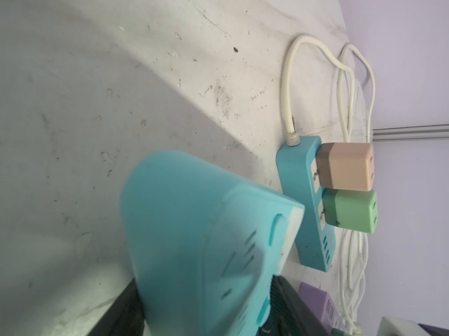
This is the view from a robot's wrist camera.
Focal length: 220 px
Quick sanity check: is the big teal socket block at 296,164 closer than 10 cm to the end effector tips?
Answer: No
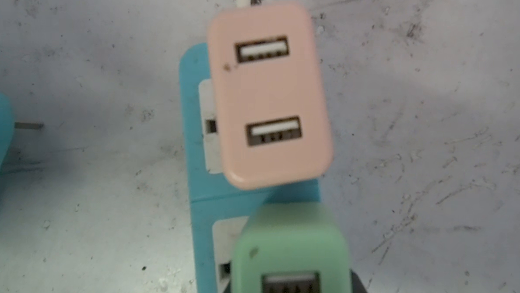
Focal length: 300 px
Quick sanity check: is the green plug at 292,282 closer than 2.5 cm to the end effector tips?
Answer: No
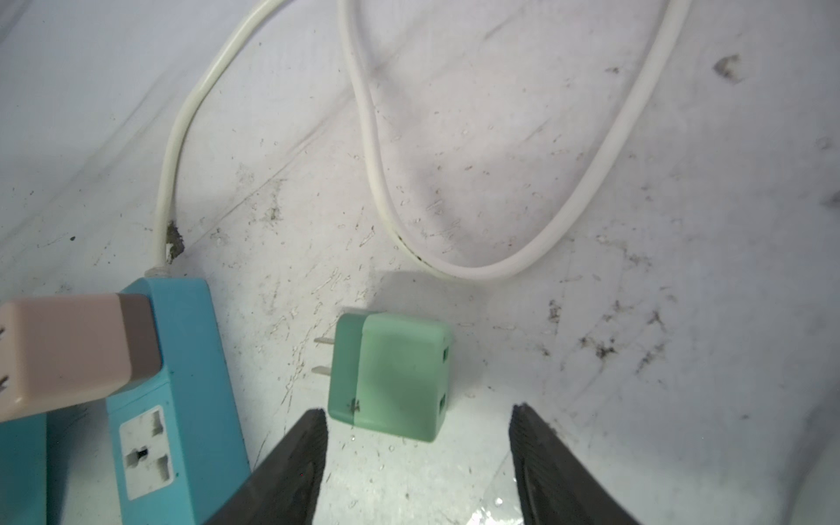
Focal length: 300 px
Quick sanity check: is the blue power strip at 182,405 closer than 6 cm to the end effector tips?
Answer: No
